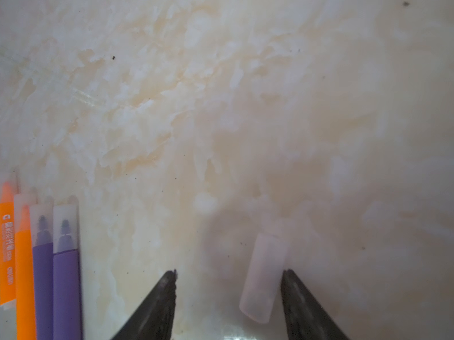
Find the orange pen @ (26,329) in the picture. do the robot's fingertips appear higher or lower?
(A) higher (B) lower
(A) higher
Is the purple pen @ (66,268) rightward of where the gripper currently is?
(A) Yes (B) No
(B) No
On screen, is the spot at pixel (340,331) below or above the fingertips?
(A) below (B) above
(A) below
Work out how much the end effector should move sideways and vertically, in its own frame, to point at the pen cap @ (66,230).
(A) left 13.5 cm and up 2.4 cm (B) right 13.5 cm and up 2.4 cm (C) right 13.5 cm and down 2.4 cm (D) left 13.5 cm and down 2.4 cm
(D) left 13.5 cm and down 2.4 cm
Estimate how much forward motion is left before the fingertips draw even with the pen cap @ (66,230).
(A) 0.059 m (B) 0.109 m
(A) 0.059 m
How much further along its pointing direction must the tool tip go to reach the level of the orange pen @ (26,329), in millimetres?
22 mm
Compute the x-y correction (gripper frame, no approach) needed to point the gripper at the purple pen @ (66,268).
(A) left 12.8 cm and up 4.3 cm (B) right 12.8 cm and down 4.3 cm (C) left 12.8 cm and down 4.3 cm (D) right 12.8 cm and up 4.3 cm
(C) left 12.8 cm and down 4.3 cm
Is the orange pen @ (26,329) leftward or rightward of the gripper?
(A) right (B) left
(B) left
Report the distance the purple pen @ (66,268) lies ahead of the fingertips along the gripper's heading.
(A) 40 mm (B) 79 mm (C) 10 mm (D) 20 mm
(A) 40 mm
